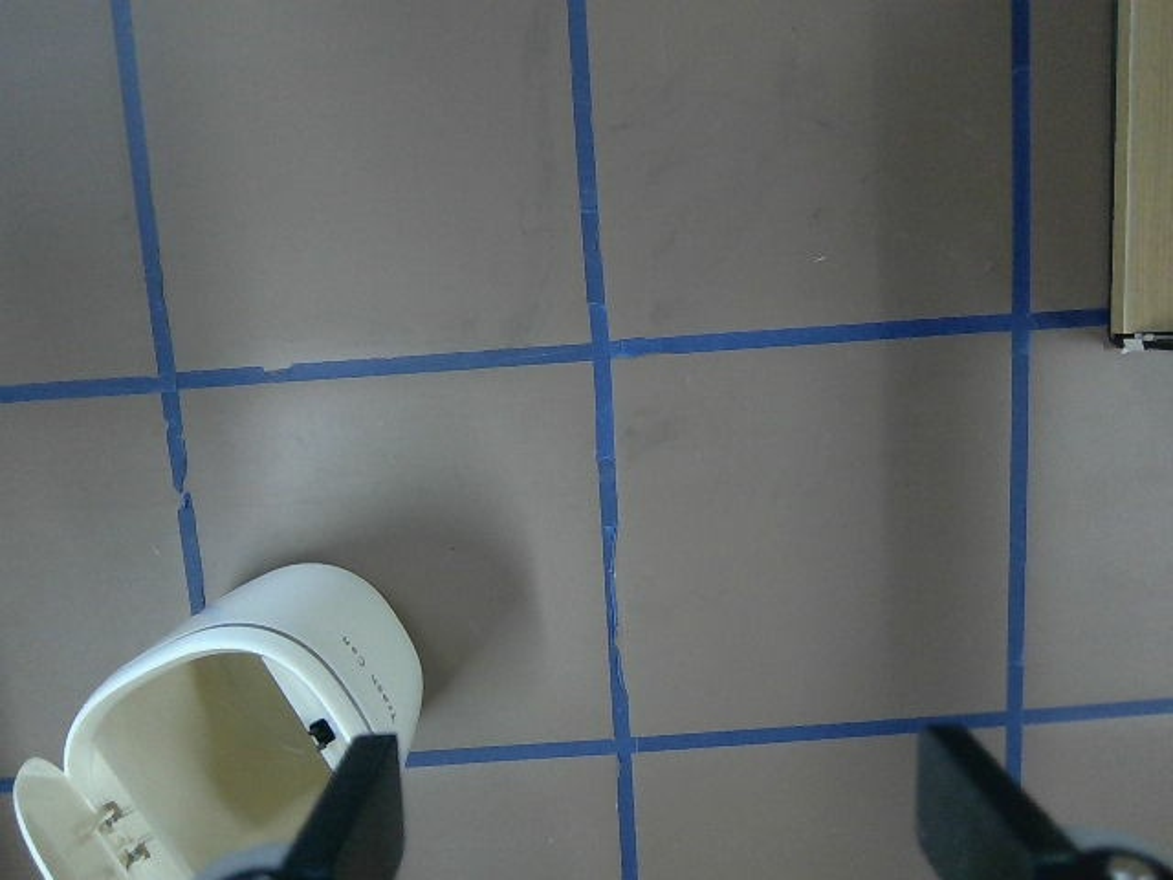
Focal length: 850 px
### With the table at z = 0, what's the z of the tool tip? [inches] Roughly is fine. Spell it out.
thirteen inches

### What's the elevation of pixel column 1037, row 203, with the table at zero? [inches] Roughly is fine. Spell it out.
zero inches

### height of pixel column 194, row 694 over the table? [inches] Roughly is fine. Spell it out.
one inch

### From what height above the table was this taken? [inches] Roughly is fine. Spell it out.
nineteen inches

